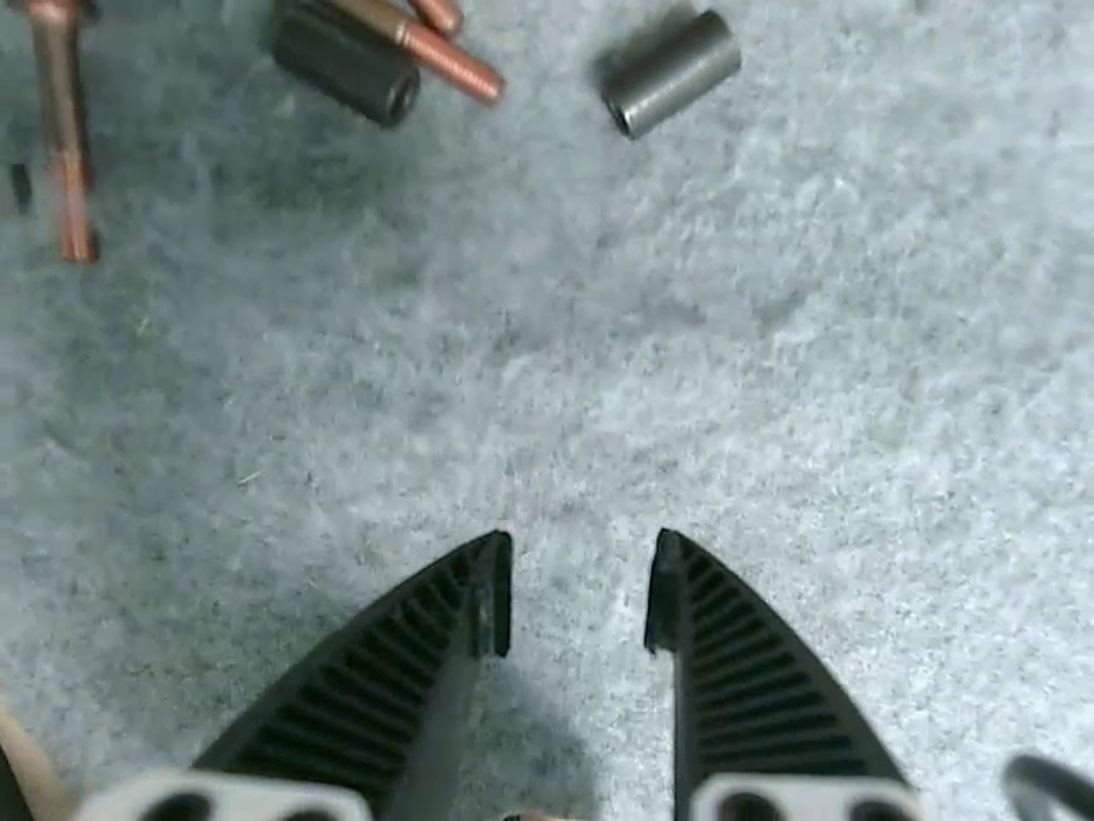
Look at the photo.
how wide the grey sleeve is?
1.7 centimeters

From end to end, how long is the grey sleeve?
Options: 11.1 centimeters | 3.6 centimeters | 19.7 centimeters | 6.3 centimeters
3.6 centimeters

